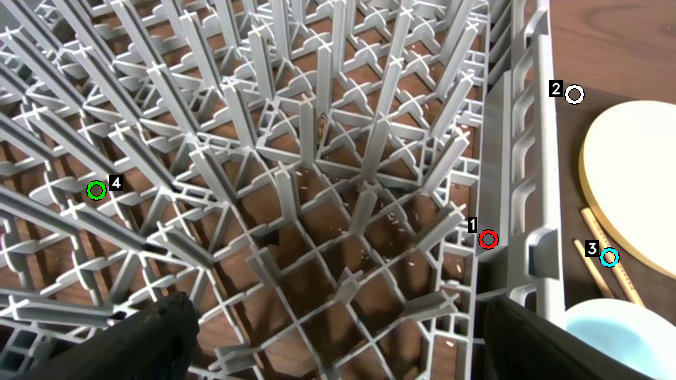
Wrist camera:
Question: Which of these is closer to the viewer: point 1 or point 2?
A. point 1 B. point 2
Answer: A. point 1

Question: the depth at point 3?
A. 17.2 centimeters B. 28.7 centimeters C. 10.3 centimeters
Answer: B. 28.7 centimeters

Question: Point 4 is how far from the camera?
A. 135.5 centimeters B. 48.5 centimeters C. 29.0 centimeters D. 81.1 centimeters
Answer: C. 29.0 centimeters

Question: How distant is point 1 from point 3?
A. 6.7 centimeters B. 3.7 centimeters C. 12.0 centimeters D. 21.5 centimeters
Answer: C. 12.0 centimeters

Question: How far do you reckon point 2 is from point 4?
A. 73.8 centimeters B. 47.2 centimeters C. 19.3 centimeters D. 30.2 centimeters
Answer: B. 47.2 centimeters

